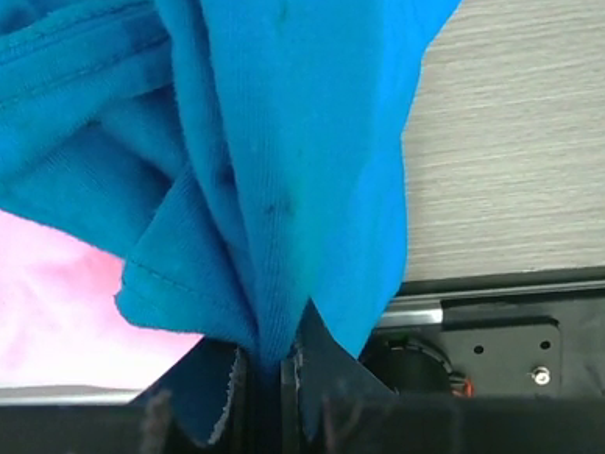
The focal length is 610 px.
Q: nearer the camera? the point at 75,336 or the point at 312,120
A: Looking at the point at 75,336 and the point at 312,120, what sits nearer the lens is the point at 312,120.
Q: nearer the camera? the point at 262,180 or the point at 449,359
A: Looking at the point at 262,180 and the point at 449,359, what sits nearer the lens is the point at 262,180.
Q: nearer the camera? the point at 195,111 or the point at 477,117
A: Looking at the point at 195,111 and the point at 477,117, what sits nearer the lens is the point at 195,111.
